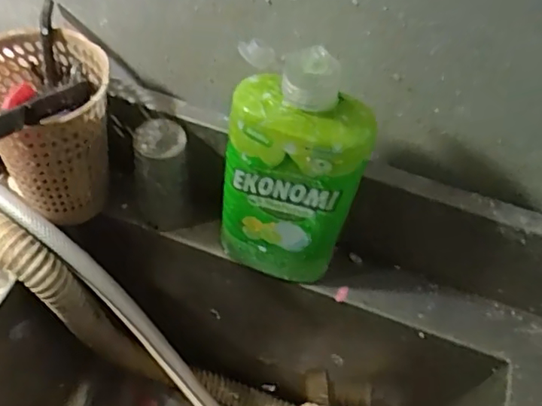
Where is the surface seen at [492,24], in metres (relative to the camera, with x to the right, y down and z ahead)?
(0.134, -0.108, 0.355)

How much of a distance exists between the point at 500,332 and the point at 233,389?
1.136 ft

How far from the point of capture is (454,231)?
454 mm

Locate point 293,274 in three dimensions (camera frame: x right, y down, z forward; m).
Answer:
(0.019, 0.060, 0.480)

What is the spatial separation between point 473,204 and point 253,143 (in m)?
0.176

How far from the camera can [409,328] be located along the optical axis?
1.602 ft

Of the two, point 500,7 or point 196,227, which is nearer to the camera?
point 500,7

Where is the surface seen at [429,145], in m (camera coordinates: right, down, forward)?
(0.120, -0.044, 0.440)

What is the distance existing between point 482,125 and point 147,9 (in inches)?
10.23

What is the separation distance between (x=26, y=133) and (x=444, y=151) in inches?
11.93

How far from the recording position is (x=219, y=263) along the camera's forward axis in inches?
19.87

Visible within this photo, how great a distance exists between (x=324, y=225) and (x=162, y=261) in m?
0.186

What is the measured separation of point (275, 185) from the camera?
40.6cm

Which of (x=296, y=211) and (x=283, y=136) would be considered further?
(x=296, y=211)

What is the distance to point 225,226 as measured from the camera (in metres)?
0.474

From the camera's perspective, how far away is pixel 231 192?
0.437 metres

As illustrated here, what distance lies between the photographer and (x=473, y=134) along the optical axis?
0.420 m

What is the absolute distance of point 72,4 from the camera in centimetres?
44.7

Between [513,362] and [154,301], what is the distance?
35.0 centimetres

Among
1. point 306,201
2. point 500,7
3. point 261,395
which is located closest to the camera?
point 500,7

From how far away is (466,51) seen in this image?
1.230 ft

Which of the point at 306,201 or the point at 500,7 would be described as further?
the point at 306,201

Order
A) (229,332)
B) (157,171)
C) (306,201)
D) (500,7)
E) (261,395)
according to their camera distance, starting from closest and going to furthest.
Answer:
(500,7) → (306,201) → (157,171) → (229,332) → (261,395)
